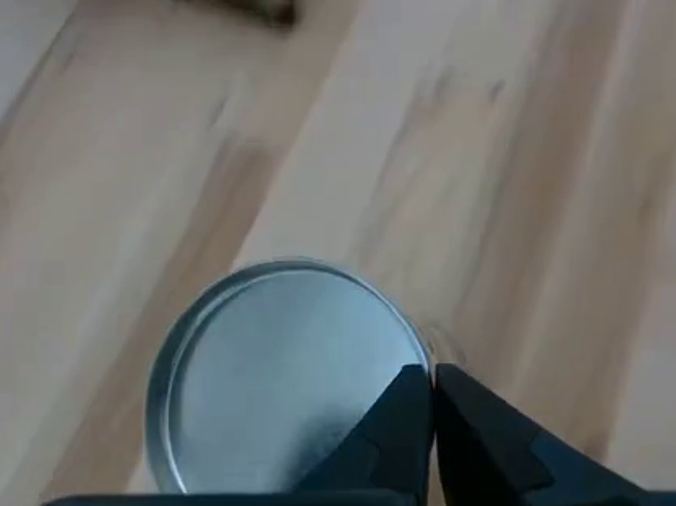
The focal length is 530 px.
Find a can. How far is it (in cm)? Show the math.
Position in the image: (290, 343)
Edge pixels: (152, 473), (368, 284)
Span in pixels = √((368 - 152)² + (473 - 284)²) = 287 px
Physical span ≈ 6.6 cm
Distance = focal length × physical span / span in pixels = 530 × 6.6 / 287 = 12.2 cm
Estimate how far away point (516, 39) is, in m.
0.270
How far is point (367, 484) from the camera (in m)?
0.060
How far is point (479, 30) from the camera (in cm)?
27.1
